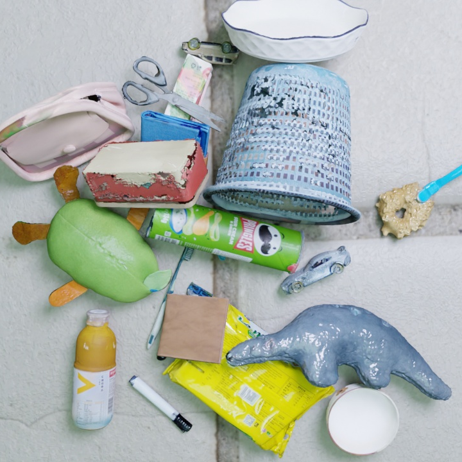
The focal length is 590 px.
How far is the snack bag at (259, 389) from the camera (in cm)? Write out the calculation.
Edge pixels: (175, 359), (285, 448)
Actual span across the view ≈ 22.8 cm
Span in pixels = √((285 − 175)² + (448 − 359)²) = 141 px
Depth = focal length × actual span ÷ span in pixels = 590 × 22.8 ÷ 141 = 95.4 cm
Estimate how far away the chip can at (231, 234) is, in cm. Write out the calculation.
Edge pixels: (147, 214), (300, 253)
Actual span across the view ≈ 24.2 cm
Span in pixels = √((300 − 147)² + (253 − 214)²) = 158 px
Depth = focal length × actual span ÷ span in pixels = 590 × 24.2 ÷ 158 = 90.4 cm
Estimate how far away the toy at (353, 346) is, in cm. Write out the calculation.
Edge pixels: (226, 360), (448, 386)
Actual span across the view ≈ 34.4 cm
Span in pixels = √((448 − 226)² + (386 − 360)²) = 224 px
Depth = focal length × actual span ÷ span in pixels = 590 × 34.4 ÷ 224 = 90.6 cm
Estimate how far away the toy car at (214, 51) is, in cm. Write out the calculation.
Edge pixels: (181, 48), (238, 55)
Actual span across the view ≈ 8.9 cm
Span in pixels = √((238 − 181)² + (55 − 48)²) = 57 px
Depth = focal length × actual span ÷ span in pixels = 590 × 8.9 ÷ 57 = 92.1 cm
